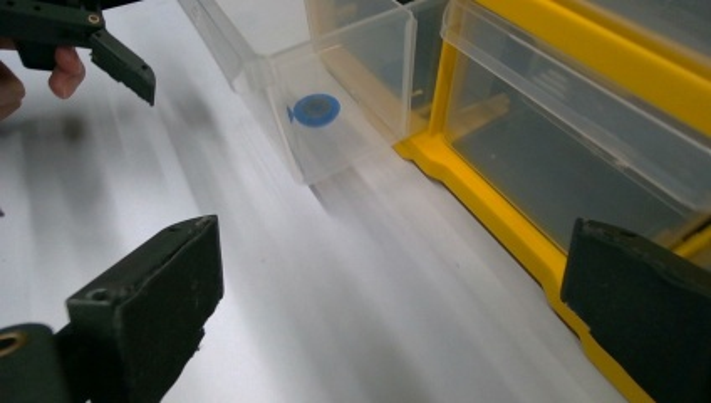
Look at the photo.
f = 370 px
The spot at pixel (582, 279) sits 3 in from the camera.
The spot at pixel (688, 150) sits 4 in from the camera.
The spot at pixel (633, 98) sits 4 in from the camera.
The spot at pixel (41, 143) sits 10 in from the camera.
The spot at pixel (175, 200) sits 9 in from the camera.
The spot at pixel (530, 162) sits 6 in from the camera.
